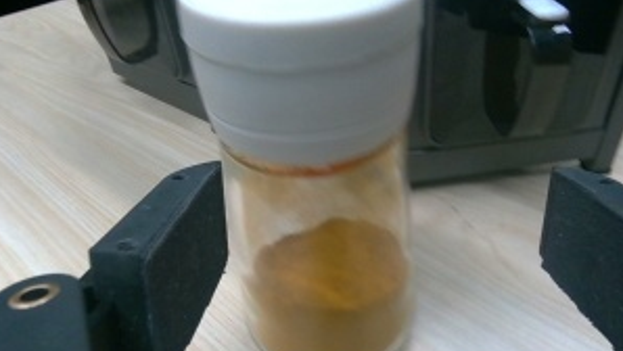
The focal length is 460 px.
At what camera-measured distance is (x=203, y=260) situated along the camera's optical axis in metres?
0.085

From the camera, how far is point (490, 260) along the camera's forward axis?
0.624 ft

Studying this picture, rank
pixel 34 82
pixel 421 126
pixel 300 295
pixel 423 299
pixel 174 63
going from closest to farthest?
1. pixel 300 295
2. pixel 423 299
3. pixel 421 126
4. pixel 174 63
5. pixel 34 82

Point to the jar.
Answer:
[318,170]

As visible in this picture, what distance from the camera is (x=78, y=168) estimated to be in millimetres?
283

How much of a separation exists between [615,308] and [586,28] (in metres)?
0.148

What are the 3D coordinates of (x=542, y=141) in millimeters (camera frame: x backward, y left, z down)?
(-214, -113, -17)

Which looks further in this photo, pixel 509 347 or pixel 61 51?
pixel 61 51

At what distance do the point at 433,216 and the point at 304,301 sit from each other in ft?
0.336

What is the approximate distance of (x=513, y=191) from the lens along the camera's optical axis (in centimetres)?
22.2

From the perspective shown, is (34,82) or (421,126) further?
(34,82)

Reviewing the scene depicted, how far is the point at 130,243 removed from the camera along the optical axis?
0.068 metres

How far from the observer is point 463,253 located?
19.5cm

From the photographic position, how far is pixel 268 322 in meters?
0.146

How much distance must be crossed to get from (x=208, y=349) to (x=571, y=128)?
18.8 centimetres

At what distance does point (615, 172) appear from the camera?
22.4 cm

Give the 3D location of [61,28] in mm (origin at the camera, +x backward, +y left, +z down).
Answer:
(-535, 286, -170)
